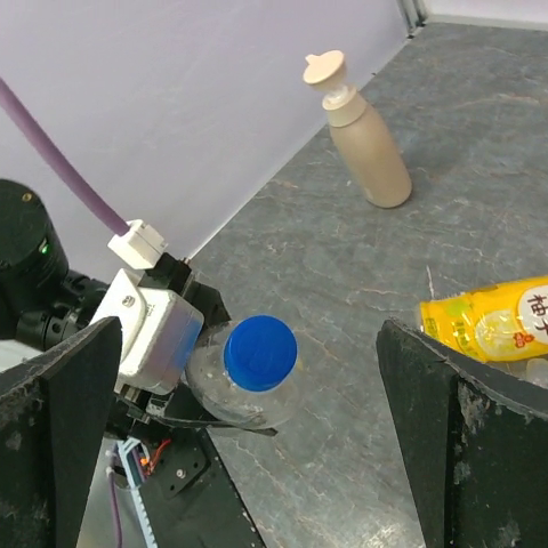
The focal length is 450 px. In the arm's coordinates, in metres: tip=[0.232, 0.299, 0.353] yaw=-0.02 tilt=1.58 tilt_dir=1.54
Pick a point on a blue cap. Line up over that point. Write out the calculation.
Blue cap: pixel (260, 348)
Going straight down, the gripper lands at: (469, 516)
Error right in the image ≈ -0.015 m
Error up in the image ≈ 0.015 m
Image right, in the arm's axes = (cos(yaw), sin(yaw)) = (cos(-0.02), sin(-0.02)) = (1.000, -0.020)
Image up, in the arm's axes = (-sin(yaw), cos(yaw)) = (0.020, 1.000)
Move = error right × image right + error up × image up = -0.015 × (1.000, -0.020) + 0.015 × (0.020, 1.000) = (-0.015, 0.015) m
Goal = tip + move = (0.232, 0.299) + (-0.015, 0.015) = (0.217, 0.314) m
Length of the move = √((-0.015)² + 0.015²) = 0.021 m
Already lined up (within 0.02 m)? 0.021 ≥ 0.02, so no
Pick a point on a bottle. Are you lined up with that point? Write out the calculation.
Bottle: pixel (367, 147)
Going straight down, the gripper lands at: (469, 516)
Error right in the image ≈ 0.023 m (measured in the arm's xy plane; from this camera angle, the point appears left of the landing spot)
Error up in the image ≈ 0.364 m
Image right, in the arm's axes = (cos(yaw), sin(yaw)) = (cos(-0.02), sin(-0.02)) = (1.000, -0.020)
Image up, in the arm's axes = (-sin(yaw), cos(yaw)) = (0.020, 1.000)
Move = error right × image right + error up × image up = 0.023 × (1.000, -0.020) + 0.364 × (0.020, 1.000) = (0.030, 0.364) m
Goal = tip + move = (0.232, 0.299) + (0.030, 0.364) = (0.262, 0.663) m
Length of the move = √(0.030² + 0.364²) = 0.365 m
Lined up (within 0.02 m)? 0.365 ≥ 0.02, so no
